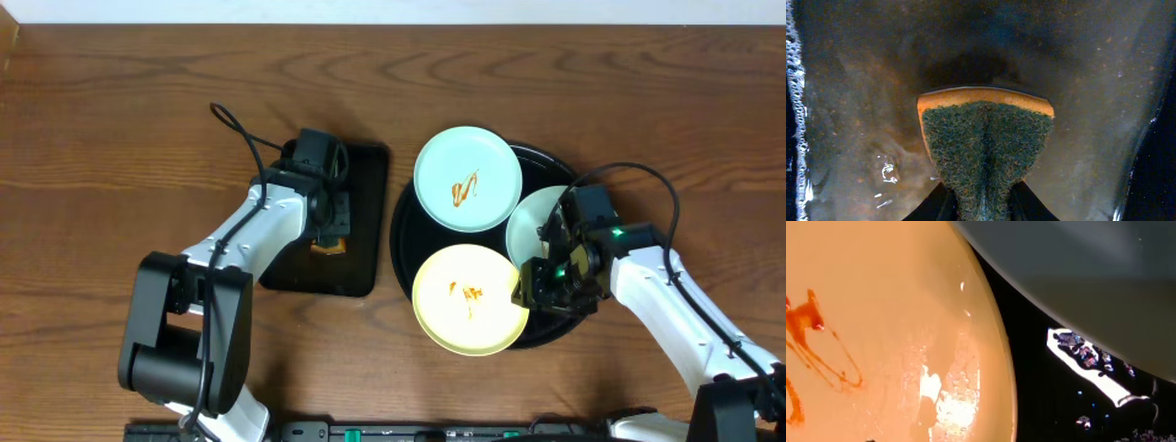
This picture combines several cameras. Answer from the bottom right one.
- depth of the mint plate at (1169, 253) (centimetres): 9.4
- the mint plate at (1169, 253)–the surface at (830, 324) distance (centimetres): 10.3
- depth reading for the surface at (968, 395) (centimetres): 12.3
